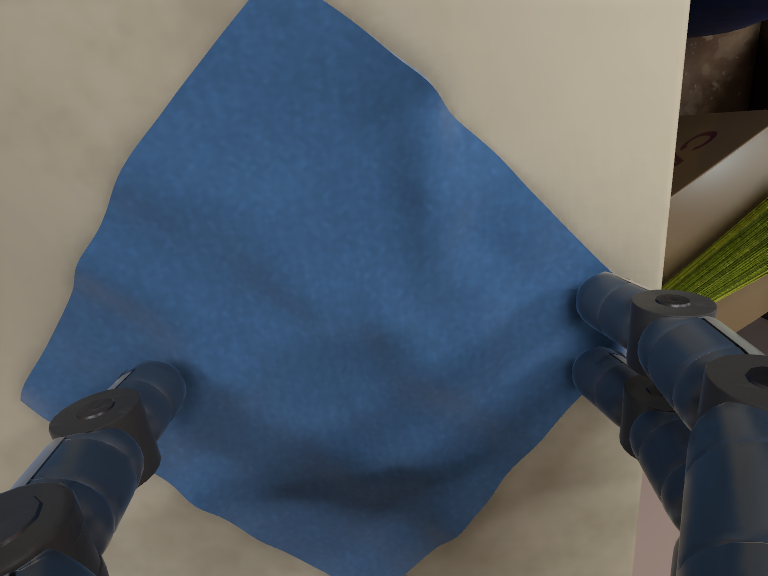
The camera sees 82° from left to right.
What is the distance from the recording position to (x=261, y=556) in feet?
0.537

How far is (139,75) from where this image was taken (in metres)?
0.110

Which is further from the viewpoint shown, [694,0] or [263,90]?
[694,0]

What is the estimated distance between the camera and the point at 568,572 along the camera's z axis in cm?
17.2

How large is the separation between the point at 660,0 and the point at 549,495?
0.155 m

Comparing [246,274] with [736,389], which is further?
[246,274]

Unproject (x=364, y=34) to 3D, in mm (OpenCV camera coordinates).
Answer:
(-5, -61, 106)

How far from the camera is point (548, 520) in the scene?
0.163 meters

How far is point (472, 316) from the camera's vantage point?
0.132m

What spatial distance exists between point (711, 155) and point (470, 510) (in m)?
0.757

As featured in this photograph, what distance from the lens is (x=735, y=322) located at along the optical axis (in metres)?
0.736

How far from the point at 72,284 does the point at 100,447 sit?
0.060m

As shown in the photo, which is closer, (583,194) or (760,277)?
(583,194)

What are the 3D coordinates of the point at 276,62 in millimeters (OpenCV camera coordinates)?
(-27, -56, 109)

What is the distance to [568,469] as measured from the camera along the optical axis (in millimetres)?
156

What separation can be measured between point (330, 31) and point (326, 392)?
10.1 cm

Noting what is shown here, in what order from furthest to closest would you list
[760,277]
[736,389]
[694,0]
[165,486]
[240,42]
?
[760,277], [694,0], [165,486], [240,42], [736,389]

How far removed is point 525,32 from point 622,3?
2.5 centimetres

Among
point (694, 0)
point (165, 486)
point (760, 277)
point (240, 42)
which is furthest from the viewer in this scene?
point (760, 277)

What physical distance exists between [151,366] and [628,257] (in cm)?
14.0

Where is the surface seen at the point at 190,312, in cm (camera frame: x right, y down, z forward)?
(-5.6, 0.7, 12.8)

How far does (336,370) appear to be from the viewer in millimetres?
138

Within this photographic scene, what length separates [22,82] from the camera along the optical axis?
0.110 metres
